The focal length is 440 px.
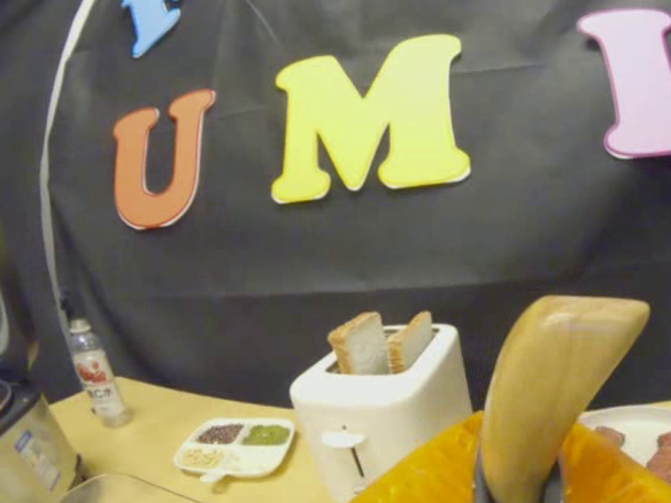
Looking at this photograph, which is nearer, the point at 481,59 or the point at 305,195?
the point at 481,59

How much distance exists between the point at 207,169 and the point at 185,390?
1.749 ft

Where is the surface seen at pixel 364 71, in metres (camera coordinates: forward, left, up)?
(0.717, -0.028, 0.359)

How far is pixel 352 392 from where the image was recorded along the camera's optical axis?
342 mm

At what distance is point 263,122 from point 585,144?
1.885 feet

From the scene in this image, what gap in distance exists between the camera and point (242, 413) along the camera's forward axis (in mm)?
654

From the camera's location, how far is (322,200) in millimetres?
739

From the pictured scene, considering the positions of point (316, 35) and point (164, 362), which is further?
point (164, 362)

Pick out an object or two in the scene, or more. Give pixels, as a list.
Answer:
- small bottle (91, 373)
- cooker (2, 443)

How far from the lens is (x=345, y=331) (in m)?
0.42

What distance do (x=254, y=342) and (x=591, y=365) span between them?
0.79 meters

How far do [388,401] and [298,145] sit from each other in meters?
0.57

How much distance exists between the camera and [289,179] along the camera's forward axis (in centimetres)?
76.9

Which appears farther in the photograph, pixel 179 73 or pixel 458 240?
pixel 179 73

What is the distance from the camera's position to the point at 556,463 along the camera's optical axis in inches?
3.61

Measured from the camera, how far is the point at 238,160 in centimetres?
81.2

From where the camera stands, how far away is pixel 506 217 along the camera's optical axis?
23.58 inches

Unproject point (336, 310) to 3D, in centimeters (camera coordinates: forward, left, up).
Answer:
(73.3, 0.2, -11.2)
